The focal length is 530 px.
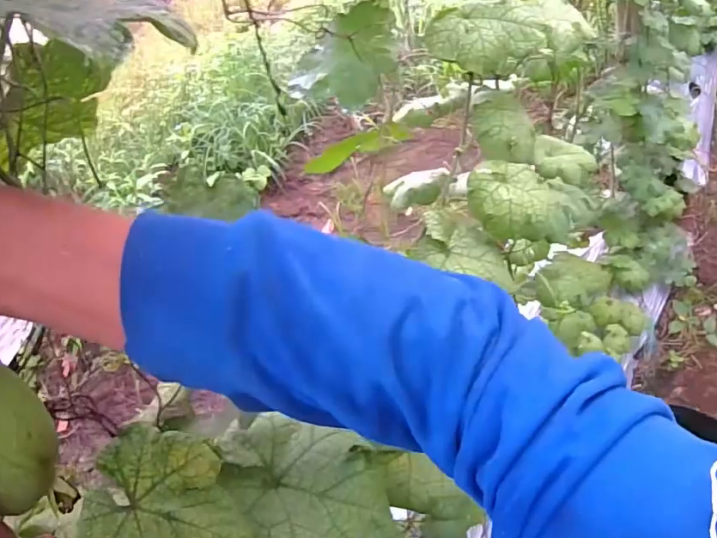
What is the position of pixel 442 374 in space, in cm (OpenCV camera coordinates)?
(3.1, 4.0, 19.5)

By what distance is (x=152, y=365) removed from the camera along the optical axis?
20.0 centimetres

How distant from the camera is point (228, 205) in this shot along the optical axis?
32.6 centimetres

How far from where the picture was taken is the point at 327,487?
427 millimetres

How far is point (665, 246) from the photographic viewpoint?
149.7cm

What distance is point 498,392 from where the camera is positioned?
0.620 ft

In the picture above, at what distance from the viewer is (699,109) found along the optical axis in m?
2.030

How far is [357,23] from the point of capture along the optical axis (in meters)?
0.660

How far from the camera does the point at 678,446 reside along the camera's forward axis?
0.159 m

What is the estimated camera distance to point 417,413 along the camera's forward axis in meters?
0.203
